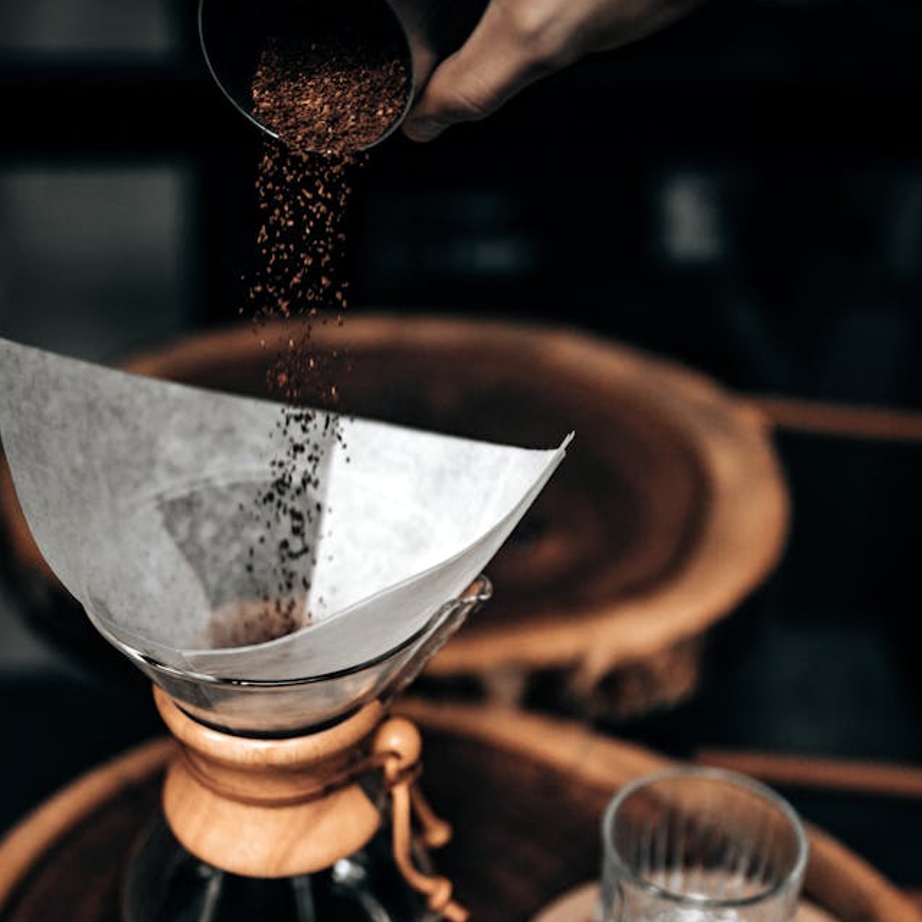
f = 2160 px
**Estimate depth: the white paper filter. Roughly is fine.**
Maybe 836 mm.

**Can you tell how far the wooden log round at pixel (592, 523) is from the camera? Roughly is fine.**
Somewhere near 1159 mm.

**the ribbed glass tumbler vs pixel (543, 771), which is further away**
That would be pixel (543, 771).

